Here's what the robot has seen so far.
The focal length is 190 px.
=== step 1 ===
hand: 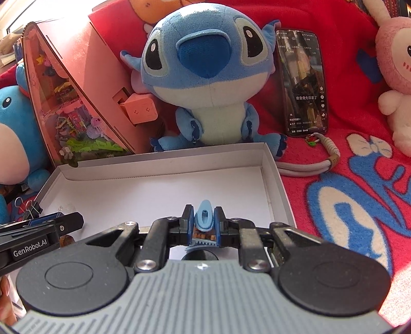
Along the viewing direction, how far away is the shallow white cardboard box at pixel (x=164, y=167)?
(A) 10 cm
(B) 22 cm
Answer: (B) 22 cm
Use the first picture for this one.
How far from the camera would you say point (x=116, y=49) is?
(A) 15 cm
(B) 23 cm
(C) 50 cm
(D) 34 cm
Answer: (B) 23 cm
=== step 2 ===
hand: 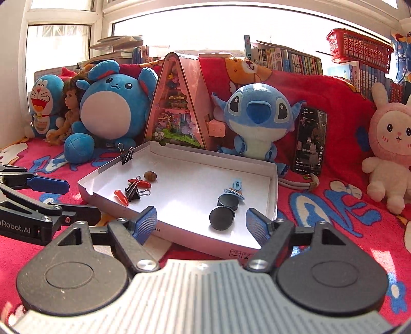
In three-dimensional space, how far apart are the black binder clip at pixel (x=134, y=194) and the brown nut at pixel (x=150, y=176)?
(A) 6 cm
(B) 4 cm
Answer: (A) 6 cm
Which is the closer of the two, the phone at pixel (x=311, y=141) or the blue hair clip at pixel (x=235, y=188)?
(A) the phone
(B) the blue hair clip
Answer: (B) the blue hair clip
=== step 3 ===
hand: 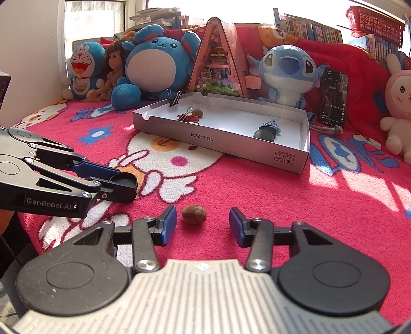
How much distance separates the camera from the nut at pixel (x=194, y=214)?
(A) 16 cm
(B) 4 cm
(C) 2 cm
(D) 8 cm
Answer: (A) 16 cm
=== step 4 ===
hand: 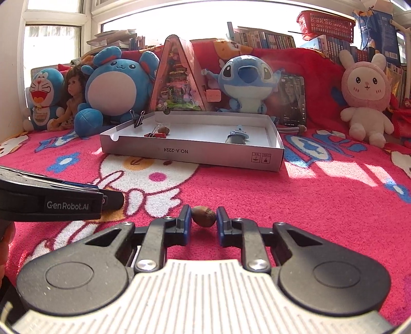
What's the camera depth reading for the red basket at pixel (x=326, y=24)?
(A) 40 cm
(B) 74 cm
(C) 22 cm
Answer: (A) 40 cm
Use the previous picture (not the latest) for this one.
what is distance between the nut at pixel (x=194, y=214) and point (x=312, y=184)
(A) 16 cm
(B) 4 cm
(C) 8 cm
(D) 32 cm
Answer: (A) 16 cm
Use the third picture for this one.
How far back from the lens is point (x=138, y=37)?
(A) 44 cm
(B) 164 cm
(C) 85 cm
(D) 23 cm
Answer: (A) 44 cm
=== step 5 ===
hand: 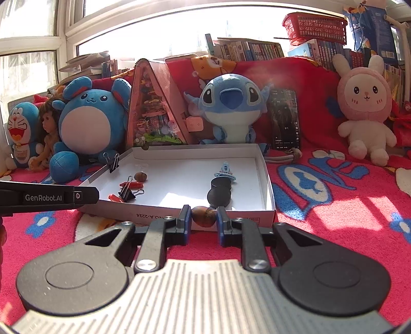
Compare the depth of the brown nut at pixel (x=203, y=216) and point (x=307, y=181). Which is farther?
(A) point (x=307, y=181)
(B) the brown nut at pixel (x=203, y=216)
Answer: (A) point (x=307, y=181)
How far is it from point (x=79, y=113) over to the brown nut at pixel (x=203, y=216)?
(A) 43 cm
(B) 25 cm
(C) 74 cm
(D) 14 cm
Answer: (A) 43 cm
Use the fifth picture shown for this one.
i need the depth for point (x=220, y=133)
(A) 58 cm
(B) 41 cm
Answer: (B) 41 cm
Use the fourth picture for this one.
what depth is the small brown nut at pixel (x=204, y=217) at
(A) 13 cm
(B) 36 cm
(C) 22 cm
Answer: (A) 13 cm
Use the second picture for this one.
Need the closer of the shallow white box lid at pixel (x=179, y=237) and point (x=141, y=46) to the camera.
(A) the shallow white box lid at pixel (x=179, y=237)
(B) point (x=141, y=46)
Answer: (A) the shallow white box lid at pixel (x=179, y=237)
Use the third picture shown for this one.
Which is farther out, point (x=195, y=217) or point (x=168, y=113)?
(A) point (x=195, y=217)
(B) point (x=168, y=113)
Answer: (B) point (x=168, y=113)
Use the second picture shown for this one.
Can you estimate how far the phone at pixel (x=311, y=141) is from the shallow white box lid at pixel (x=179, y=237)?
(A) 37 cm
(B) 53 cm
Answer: (A) 37 cm
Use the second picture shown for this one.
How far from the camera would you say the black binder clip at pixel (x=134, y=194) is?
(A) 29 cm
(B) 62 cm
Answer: (A) 29 cm
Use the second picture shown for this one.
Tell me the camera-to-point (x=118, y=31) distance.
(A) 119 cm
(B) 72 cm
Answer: (B) 72 cm
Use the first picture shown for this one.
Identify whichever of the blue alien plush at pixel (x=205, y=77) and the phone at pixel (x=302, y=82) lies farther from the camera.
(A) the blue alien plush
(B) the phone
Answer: (B) the phone
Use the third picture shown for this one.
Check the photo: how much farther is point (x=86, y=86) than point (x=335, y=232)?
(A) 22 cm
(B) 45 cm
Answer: (B) 45 cm
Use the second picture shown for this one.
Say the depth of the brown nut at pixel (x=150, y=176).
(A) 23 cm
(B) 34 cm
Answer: (B) 34 cm
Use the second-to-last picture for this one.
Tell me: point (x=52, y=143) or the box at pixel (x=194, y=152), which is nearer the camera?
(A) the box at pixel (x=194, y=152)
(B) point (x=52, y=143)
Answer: (A) the box at pixel (x=194, y=152)
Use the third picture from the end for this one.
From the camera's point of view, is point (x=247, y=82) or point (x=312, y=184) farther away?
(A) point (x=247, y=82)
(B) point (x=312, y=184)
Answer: (A) point (x=247, y=82)
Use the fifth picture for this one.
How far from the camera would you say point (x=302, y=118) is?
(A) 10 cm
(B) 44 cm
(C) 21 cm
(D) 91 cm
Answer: (B) 44 cm
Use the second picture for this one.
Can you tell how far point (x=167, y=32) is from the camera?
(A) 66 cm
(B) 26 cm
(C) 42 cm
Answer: (A) 66 cm
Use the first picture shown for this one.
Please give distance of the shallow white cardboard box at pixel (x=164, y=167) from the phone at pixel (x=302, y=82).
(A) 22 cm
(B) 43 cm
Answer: (A) 22 cm
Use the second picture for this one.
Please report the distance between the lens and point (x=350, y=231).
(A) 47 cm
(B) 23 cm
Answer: (B) 23 cm
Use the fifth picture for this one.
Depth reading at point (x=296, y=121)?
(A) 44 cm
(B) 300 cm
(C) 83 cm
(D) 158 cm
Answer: (A) 44 cm
